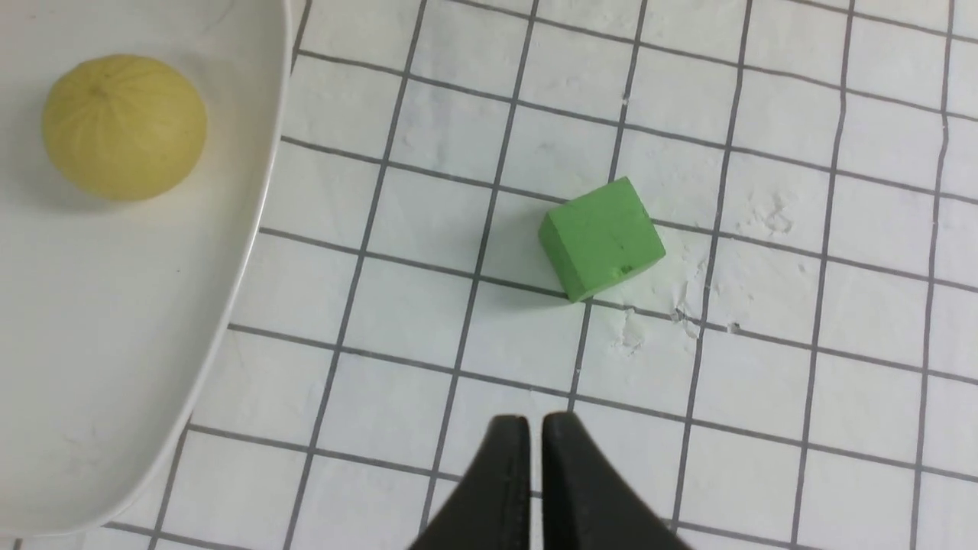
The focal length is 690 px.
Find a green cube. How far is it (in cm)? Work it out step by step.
Position in the image: (599, 237)
Edges: (579, 197), (620, 281)
Apparent size = √((620 − 579)² + (281 − 197)²) = 93 px
Physical size ≈ 3.5 cm
Distance from the camera = focal length × physical size ÷ apparent size = 690 × 3.5 ÷ 93 = 26.0 cm
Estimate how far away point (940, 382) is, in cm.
29.1
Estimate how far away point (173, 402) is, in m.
0.254
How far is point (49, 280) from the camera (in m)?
0.270
